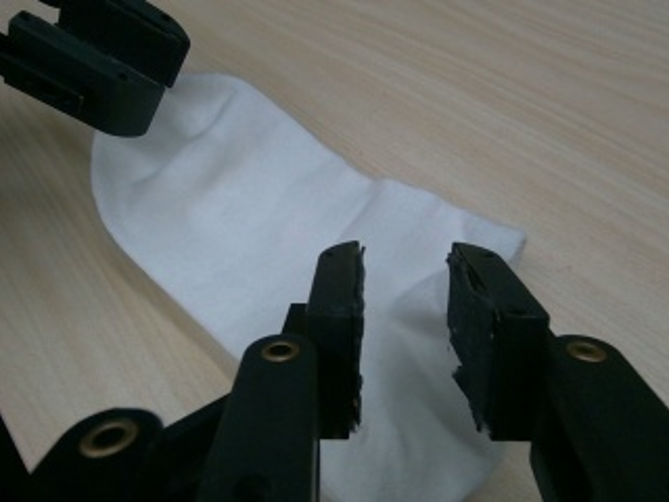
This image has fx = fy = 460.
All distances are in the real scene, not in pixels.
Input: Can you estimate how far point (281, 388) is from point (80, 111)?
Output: They're about 13.2 centimetres apart.
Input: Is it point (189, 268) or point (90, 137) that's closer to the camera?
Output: I'd say point (189, 268).
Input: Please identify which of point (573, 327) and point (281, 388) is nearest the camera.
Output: It's point (281, 388).
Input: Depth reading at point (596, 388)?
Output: It's roughly 5.9 centimetres from the lens.
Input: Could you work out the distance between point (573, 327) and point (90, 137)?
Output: About 21.9 centimetres, straight-line.
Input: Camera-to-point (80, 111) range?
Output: Maybe 15.1 centimetres.
